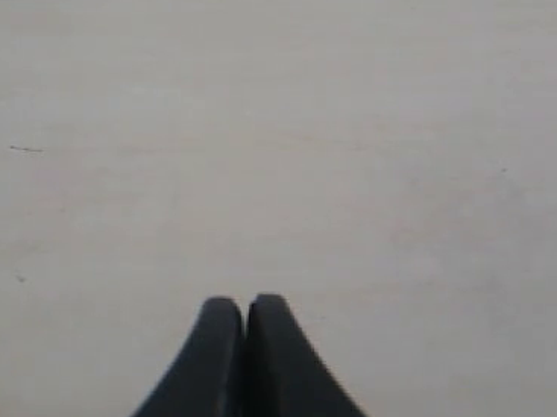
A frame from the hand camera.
### What's the spatial distance between the point at (x=62, y=232) and the point at (x=81, y=287)? (Unit: mm) No need to be exact. Leave out the unit.
45

### closer to camera: the point at (x=59, y=49) or the point at (x=155, y=129)?
point at (x=155, y=129)

### Given 570 millimeters, is the point at (x=286, y=190) nearer the camera than that? Yes or no?
Yes

